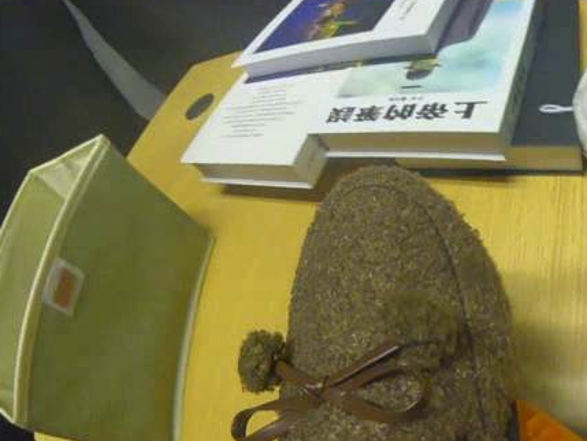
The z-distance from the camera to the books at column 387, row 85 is 35.7 centimeters.
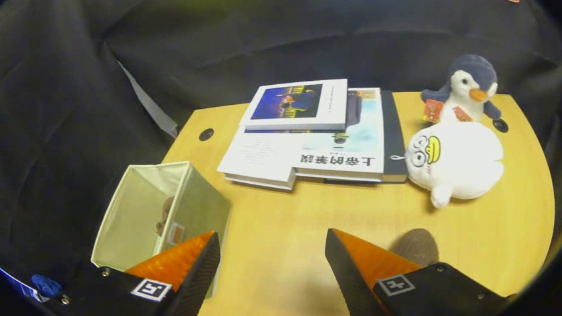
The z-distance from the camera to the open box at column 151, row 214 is 44.8 centimeters.
